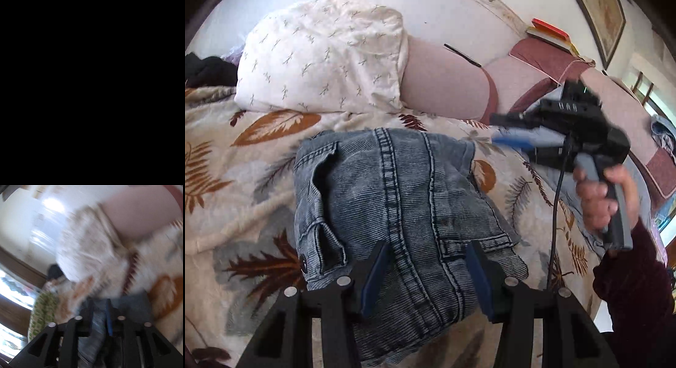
From where the camera stands, is pixel (81, 222) or pixel (157, 274) closer? Answer in JSON. -> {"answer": "pixel (157, 274)"}
Report the depth value at pixel (59, 261). In mm, please. A rough figure will do. Answer in JSON. -> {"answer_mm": 525}
how far away is pixel (81, 222) from pixel (52, 287)
In mm, please. A rough figure will do. Answer in JSON. -> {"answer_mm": 594}
What's the distance from my viewpoint to pixel (108, 270), in mm? A rough figure will do. Answer in JSON. -> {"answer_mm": 359}
Using depth, how far is pixel (126, 263) from pixel (157, 274), in mm? A rough figure will do. Answer in JSON. -> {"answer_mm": 133}
Depth of pixel (147, 275) from the viewer, in mm? A rough figure will do. Answer in JSON. -> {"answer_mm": 218}
Nearer to camera: pixel (126, 263), or pixel (52, 287)? Answer in JSON. -> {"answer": "pixel (126, 263)"}
